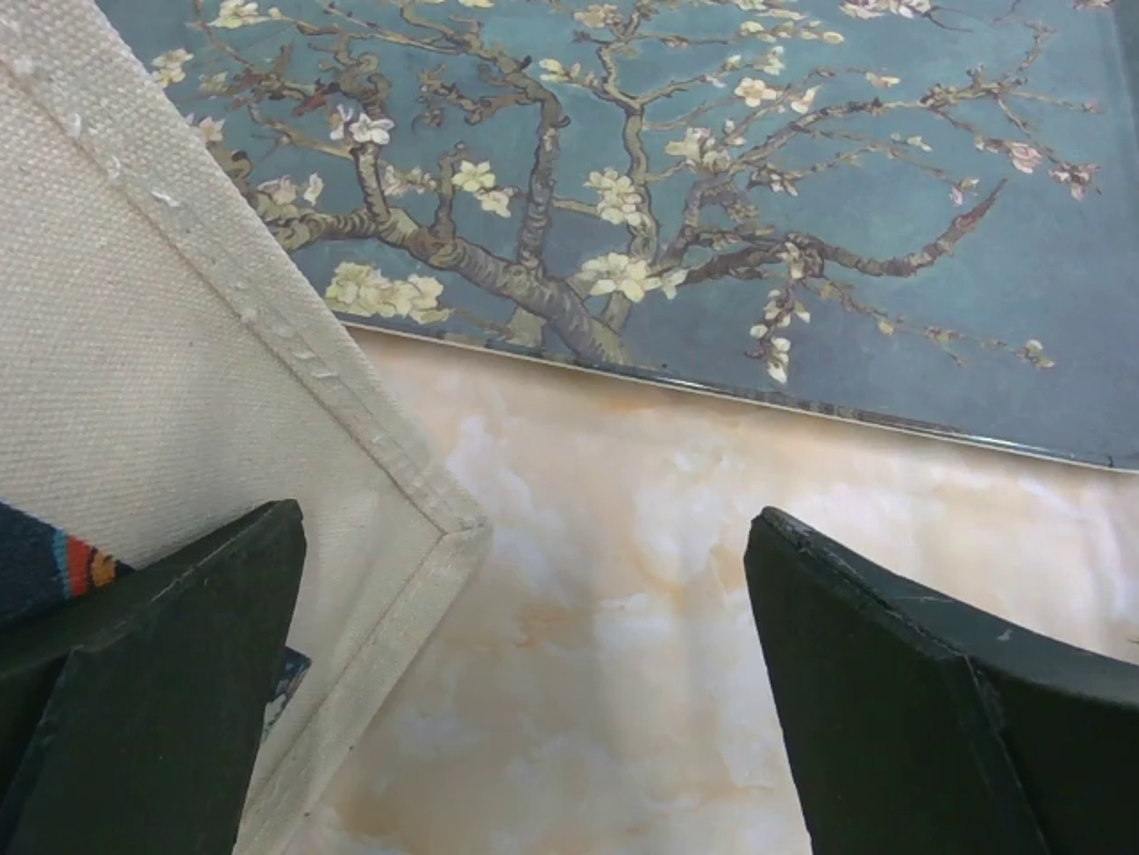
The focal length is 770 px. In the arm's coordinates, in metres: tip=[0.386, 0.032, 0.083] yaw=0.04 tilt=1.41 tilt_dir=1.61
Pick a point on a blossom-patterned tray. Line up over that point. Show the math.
Blossom-patterned tray: at (856, 209)
Where the gripper would land: (520, 627)
Error right in the image: about 0.117 m
Error up in the image: about 0.140 m
Image right, in the arm's axes = (cos(yaw), sin(yaw)) = (cos(0.04), sin(0.04)) = (0.999, 0.040)
Image up, in the arm's axes = (-sin(yaw), cos(yaw)) = (-0.040, 0.999)
Move = error right * image right + error up * image up = 0.117 * (0.999, 0.040) + 0.140 * (-0.040, 0.999) = (0.111, 0.145) m
New position = tip + move = (0.386, 0.032) + (0.111, 0.145) = (0.497, 0.177) m
Distance to move = sqrt(0.111^2 + 0.145^2) = 0.183 m
Lined up already (within 0.02 m)? 0.183 >= 0.02, so no
